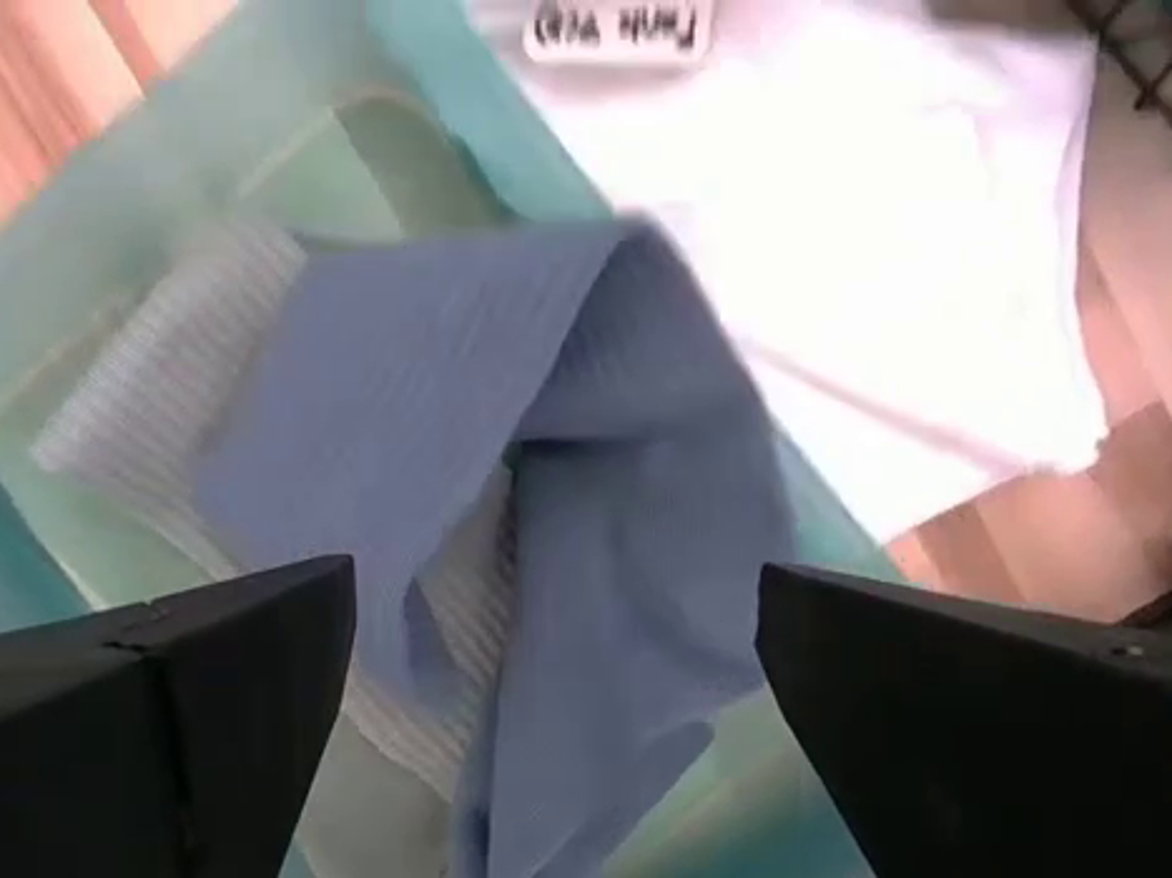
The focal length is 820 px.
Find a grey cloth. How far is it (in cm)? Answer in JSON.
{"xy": [525, 339], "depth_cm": 16.9}
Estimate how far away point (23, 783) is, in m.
0.046
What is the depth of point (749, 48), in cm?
21.9
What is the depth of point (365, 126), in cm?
23.2
